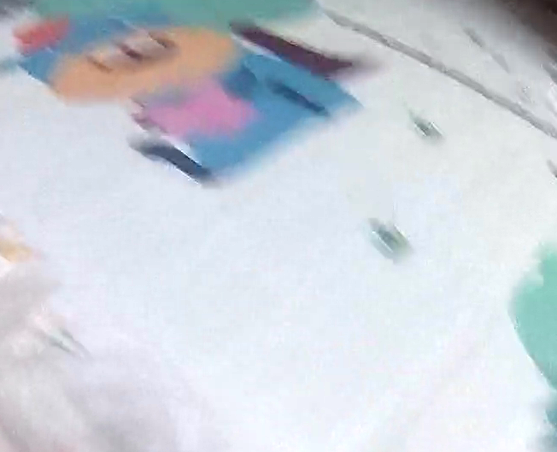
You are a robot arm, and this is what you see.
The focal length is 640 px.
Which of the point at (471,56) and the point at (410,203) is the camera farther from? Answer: The point at (471,56)
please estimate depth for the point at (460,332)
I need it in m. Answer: 0.315 meters
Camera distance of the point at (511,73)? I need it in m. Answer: 0.591 meters
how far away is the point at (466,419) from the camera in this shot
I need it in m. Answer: 0.275 meters
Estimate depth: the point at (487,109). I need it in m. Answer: 0.515 meters
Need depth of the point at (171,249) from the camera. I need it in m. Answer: 0.322 meters
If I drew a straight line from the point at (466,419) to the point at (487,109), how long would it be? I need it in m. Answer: 0.317 meters
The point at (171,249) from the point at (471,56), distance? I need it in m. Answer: 0.418 meters
